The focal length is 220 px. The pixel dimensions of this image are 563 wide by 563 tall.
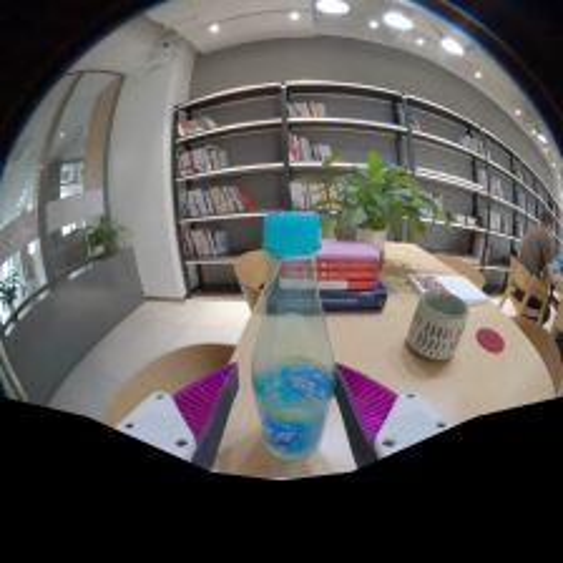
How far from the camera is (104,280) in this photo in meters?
1.521

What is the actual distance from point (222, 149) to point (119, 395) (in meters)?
2.209

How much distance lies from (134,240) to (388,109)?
2.957 meters

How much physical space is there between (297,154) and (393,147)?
97.2 cm

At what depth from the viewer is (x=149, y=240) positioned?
1906mm

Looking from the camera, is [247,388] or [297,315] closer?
[297,315]

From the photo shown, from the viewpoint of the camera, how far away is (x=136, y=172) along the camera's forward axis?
5.328 feet

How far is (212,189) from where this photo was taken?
6.071ft

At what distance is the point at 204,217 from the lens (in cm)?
185.6

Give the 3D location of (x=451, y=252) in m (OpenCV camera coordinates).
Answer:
(1.831, -0.306, 1.840)

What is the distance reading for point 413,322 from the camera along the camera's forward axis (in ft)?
1.023

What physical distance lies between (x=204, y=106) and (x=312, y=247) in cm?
245.7

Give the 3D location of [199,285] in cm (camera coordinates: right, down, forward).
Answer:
(-95.0, 5.1, 240.7)

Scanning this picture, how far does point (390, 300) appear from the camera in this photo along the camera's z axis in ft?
1.577

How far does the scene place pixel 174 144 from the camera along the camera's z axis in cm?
159.5

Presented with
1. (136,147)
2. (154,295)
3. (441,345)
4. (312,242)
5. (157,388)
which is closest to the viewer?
(312,242)

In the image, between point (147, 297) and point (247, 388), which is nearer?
point (247, 388)

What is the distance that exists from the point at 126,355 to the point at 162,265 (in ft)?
3.339

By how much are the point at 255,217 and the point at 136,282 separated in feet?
4.881

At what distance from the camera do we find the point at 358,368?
0.968ft

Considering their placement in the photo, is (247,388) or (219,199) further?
(219,199)

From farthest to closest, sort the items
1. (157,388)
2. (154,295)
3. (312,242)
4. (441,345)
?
1. (154,295)
2. (157,388)
3. (441,345)
4. (312,242)

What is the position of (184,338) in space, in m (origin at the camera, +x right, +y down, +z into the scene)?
(-0.772, 0.452, 1.575)
